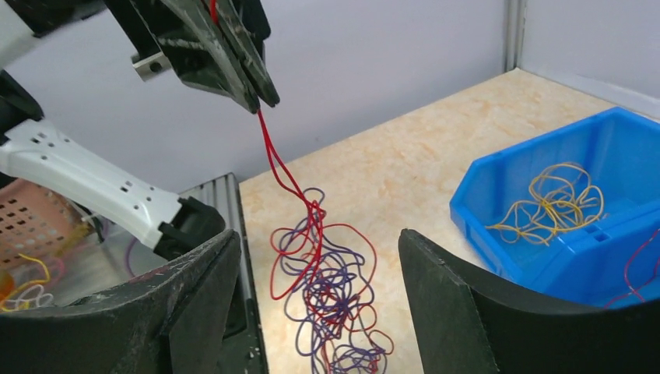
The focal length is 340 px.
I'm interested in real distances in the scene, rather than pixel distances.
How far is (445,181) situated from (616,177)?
225mm

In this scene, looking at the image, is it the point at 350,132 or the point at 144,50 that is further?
the point at 350,132

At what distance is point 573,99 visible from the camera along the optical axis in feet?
2.114

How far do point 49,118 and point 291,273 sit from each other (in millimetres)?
531

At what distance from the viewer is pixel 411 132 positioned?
708mm

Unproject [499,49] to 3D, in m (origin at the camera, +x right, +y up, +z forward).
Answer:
(0.408, 0.337, 0.805)

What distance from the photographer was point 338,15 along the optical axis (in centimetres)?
65.9

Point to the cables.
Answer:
(327, 296)

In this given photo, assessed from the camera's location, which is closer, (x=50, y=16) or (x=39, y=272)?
(x=50, y=16)

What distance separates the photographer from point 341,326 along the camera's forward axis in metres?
0.426

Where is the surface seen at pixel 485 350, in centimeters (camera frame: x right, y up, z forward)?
(3.3, -3.5, 7.2)

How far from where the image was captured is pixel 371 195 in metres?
0.597

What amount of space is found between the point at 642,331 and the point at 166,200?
468 mm

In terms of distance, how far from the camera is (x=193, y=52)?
17.1 centimetres

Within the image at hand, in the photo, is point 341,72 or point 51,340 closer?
point 51,340

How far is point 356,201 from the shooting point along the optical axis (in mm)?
594

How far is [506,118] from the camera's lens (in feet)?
2.149

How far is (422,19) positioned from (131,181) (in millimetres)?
637
